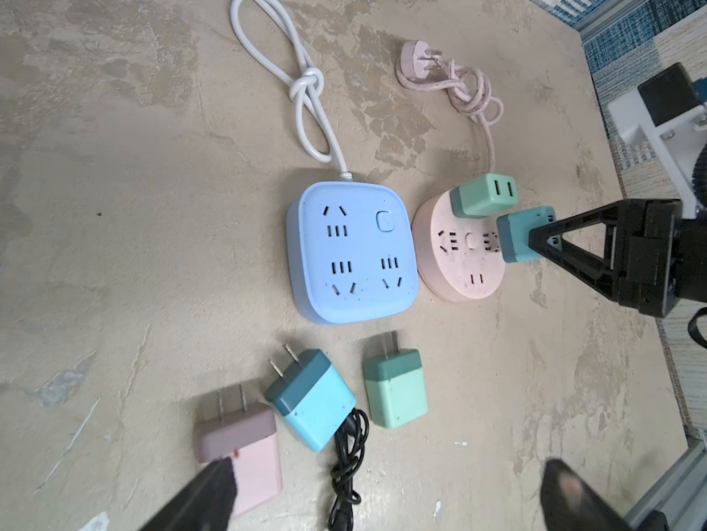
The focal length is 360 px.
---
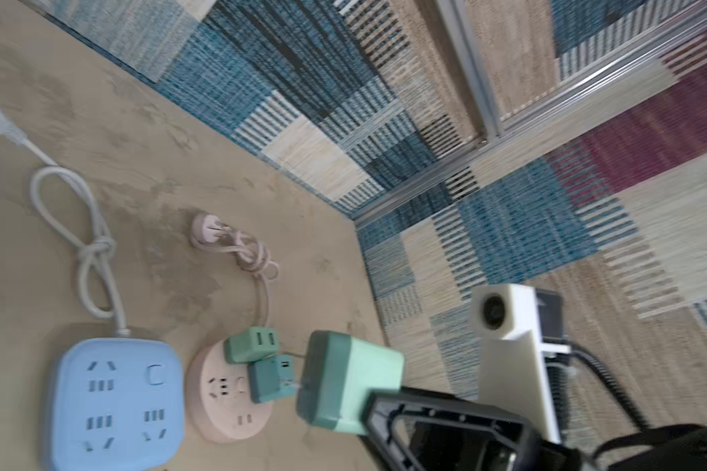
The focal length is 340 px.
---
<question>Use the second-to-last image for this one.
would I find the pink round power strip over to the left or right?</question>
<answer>right</answer>
